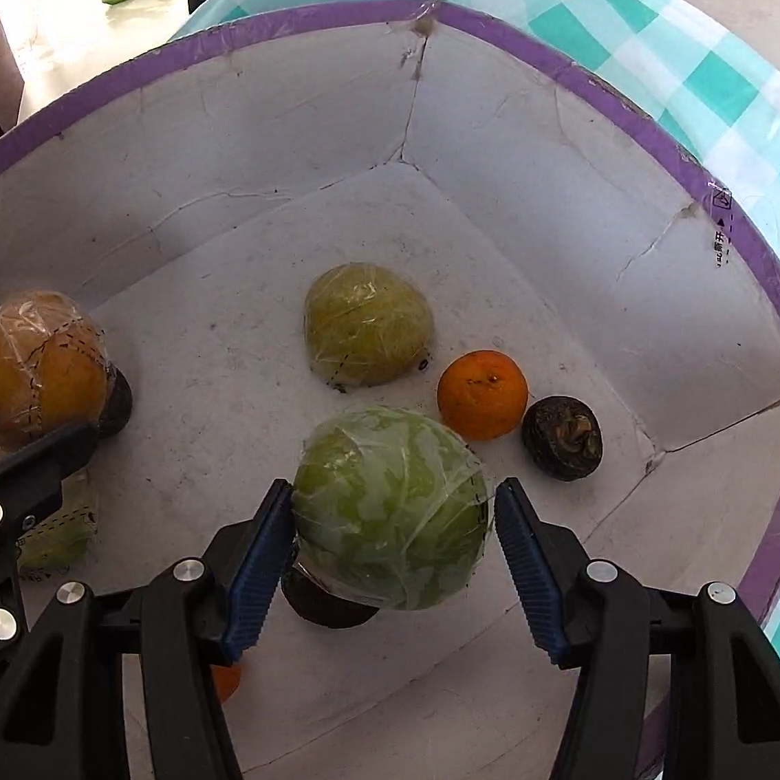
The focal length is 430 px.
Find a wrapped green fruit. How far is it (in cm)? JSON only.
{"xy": [395, 506], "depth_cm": 9.7}
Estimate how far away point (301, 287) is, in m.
0.208
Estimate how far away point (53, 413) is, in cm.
9.6
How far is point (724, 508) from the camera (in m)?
0.108
